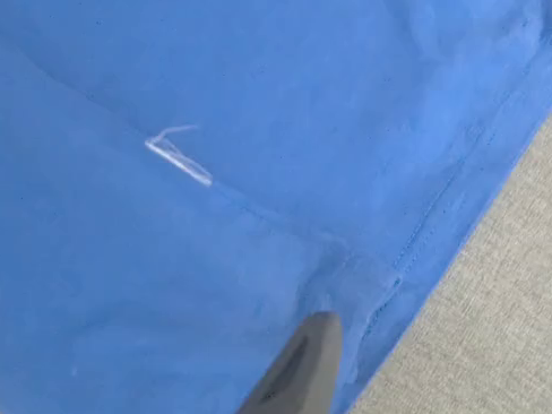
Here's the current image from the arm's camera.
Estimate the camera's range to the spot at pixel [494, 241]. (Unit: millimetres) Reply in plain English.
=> The spot at pixel [494, 241] sits 201 mm from the camera.
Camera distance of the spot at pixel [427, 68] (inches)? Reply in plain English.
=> The spot at pixel [427, 68] has a depth from the camera of 8.6 in.
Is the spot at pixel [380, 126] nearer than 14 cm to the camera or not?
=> No.
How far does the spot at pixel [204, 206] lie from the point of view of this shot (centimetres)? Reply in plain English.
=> Seen from the camera, the spot at pixel [204, 206] lies at a depth of 20.8 cm.
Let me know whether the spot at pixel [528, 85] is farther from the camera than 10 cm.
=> Yes.
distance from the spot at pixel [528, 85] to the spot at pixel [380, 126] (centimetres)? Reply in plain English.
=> The estimated distance from the spot at pixel [380, 126] to the spot at pixel [528, 85] is 6.5 cm.
